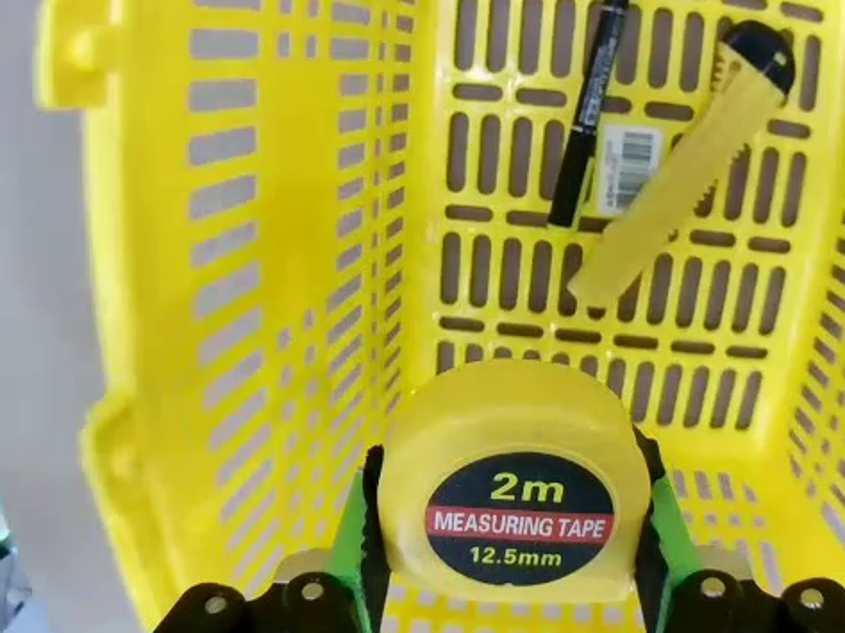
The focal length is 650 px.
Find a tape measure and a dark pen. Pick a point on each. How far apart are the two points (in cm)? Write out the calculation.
Tape measure: at (513, 490), depth ≈ 11.6 cm
Dark pen: at (577, 165), depth ≈ 26.6 cm
Gap in the image plane ≈ 9.6 cm
Depth gap = 26.6 − 11.6 = 15.0 cm
Straight-line distance = √(gap in the image plane² + depth gap²) = √(9.6² + 15.0²) = 17.8 cm
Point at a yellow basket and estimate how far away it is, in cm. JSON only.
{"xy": [318, 54], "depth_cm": 17.5}
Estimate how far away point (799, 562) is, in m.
0.25
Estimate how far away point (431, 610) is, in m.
0.23
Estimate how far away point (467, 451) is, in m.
0.11
